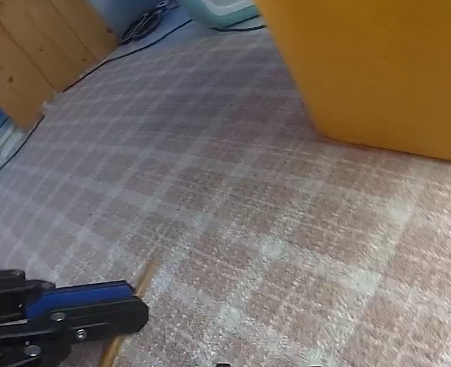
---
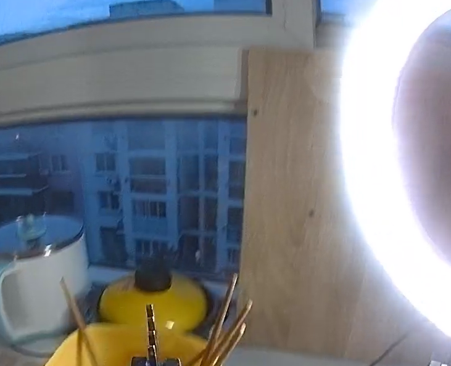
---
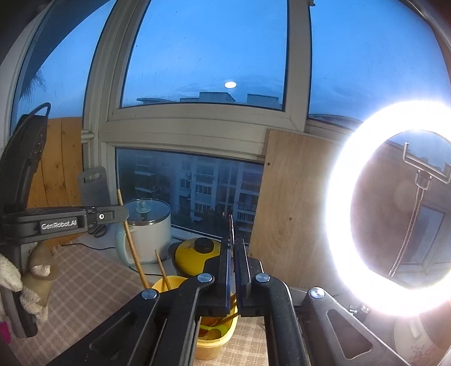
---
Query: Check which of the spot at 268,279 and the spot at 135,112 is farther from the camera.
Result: The spot at 135,112 is further.
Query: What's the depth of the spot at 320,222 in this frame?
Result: I'd estimate 15.6 inches.
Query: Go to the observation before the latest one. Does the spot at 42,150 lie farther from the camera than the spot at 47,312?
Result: yes
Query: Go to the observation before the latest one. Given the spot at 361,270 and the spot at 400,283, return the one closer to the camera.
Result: The spot at 400,283 is closer to the camera.
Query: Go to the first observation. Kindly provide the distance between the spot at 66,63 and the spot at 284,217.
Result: Looks like 21.9 inches.
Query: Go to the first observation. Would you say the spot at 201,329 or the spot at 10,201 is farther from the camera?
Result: The spot at 10,201 is further away.
